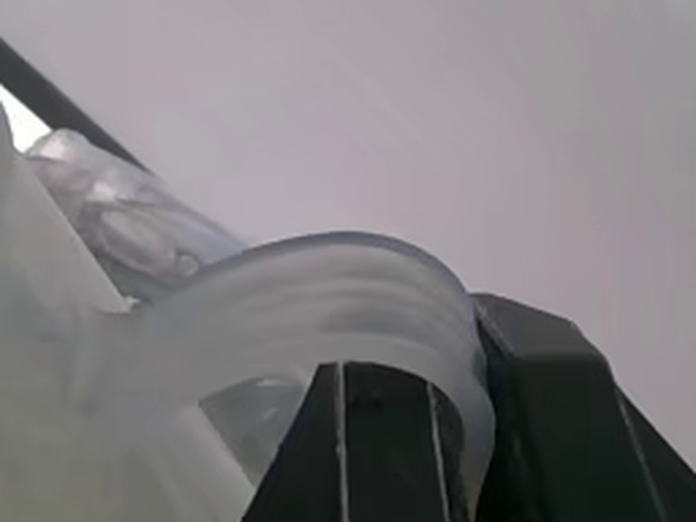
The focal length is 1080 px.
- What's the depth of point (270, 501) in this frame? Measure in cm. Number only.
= 6.8
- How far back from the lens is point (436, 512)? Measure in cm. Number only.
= 6.6
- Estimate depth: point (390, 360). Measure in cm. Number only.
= 8.0
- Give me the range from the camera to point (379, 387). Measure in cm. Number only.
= 7.5
